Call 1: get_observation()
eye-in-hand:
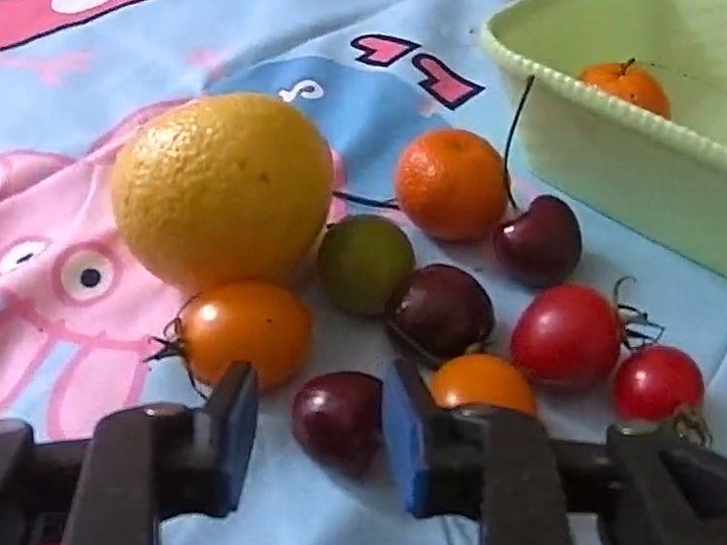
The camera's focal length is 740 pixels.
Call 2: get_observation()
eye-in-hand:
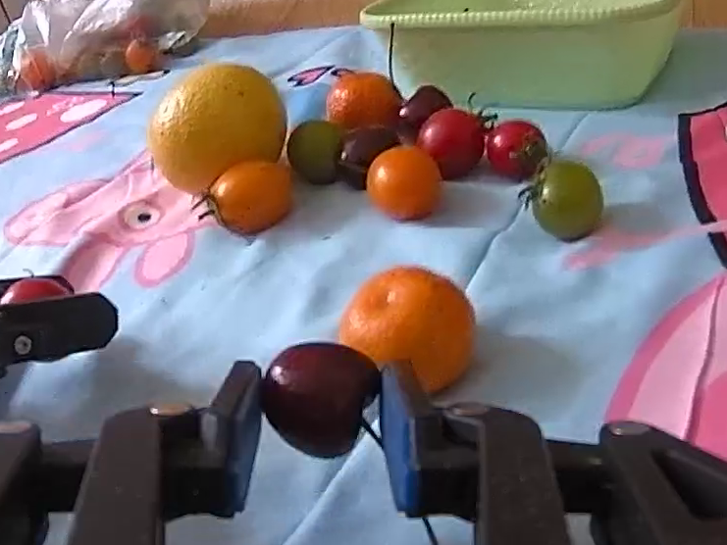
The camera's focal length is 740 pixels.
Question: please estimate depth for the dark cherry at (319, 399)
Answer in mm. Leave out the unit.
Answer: 133

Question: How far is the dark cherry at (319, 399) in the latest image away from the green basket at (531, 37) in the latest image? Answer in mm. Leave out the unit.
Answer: 252

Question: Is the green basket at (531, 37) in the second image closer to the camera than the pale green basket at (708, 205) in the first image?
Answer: No.

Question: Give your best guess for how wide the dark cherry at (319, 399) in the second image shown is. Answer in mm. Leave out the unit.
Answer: 21

